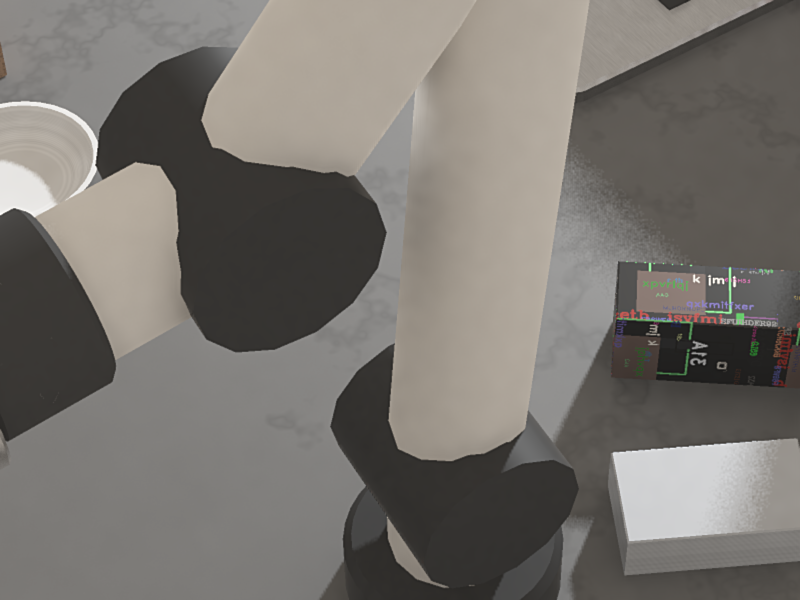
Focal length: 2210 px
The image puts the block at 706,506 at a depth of 101.1 cm.
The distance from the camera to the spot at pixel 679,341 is 107.1 cm.
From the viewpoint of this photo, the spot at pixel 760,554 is 101.5 cm away.
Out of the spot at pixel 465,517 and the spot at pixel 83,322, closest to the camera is the spot at pixel 83,322.
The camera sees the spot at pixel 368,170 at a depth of 119.5 cm.
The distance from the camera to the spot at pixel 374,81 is 73.5 cm.
